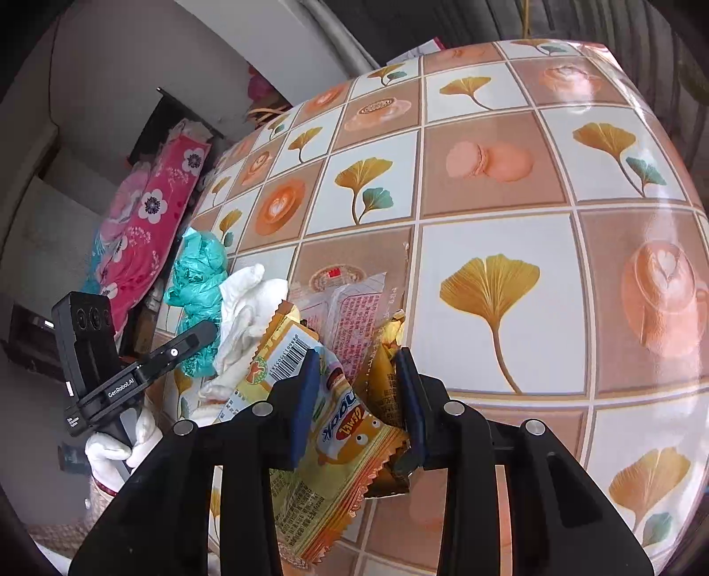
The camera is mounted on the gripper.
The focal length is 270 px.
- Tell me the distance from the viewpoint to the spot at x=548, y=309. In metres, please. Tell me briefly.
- The depth of the spot at x=548, y=309 is 0.104 metres.
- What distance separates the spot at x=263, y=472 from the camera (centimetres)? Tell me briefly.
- Along the camera's viewing axis, the spot at x=263, y=472 is 5.5 centimetres out.
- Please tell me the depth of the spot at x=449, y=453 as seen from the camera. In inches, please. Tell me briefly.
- The spot at x=449, y=453 has a depth from the camera of 2.6 inches.
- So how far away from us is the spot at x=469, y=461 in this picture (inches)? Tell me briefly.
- In this image, the depth of the spot at x=469, y=461 is roughly 2.2 inches.
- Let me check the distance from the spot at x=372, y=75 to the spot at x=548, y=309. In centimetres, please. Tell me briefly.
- The distance of the spot at x=372, y=75 from the spot at x=548, y=309 is about 34.0 centimetres.
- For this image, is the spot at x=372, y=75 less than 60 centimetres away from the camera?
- yes
